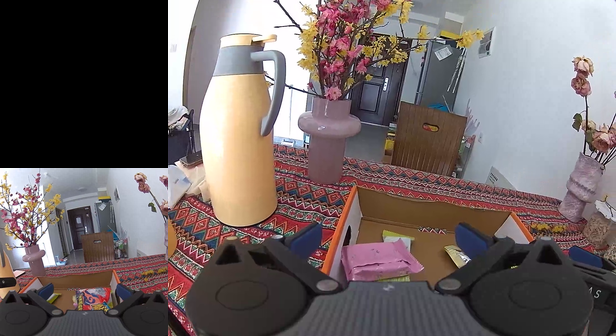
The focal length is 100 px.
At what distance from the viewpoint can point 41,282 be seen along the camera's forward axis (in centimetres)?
37.8

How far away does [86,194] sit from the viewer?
3.859 m

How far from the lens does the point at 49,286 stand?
11.0 cm

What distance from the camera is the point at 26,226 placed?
38.7 centimetres

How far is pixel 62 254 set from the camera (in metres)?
3.583

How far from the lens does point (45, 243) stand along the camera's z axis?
2760mm

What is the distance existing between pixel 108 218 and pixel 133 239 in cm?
156.4

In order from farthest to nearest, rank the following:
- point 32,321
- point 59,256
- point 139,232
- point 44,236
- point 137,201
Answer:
point 59,256, point 44,236, point 139,232, point 137,201, point 32,321

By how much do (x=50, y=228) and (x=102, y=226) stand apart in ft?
5.278

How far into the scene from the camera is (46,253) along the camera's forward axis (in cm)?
284.2

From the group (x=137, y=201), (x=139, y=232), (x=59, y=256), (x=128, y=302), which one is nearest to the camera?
(x=128, y=302)

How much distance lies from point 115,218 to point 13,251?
363.7 cm

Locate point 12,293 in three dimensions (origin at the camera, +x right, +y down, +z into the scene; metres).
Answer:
(-0.066, 0.036, 0.064)

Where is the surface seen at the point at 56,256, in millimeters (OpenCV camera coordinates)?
(-866, 129, 2978)

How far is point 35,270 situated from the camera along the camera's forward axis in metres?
0.501

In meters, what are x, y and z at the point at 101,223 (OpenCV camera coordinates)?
(0.554, -0.883, 2.893)

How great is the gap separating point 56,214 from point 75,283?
12.301 feet

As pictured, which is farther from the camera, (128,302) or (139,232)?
(139,232)

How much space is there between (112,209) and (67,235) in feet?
7.498

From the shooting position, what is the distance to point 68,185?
2830 mm

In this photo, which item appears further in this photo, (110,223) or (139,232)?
(110,223)

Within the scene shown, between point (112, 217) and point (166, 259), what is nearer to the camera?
point (166, 259)

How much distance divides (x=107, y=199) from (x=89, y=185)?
0.978 metres
